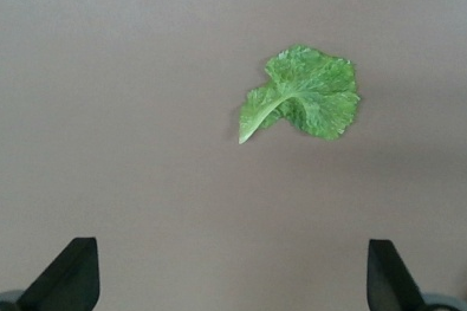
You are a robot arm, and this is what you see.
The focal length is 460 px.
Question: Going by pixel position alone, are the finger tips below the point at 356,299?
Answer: No

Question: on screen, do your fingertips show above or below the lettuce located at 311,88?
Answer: Below

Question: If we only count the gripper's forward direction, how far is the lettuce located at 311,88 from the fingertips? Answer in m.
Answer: 0.431 m

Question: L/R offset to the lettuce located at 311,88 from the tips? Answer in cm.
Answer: Right: 7.4 cm

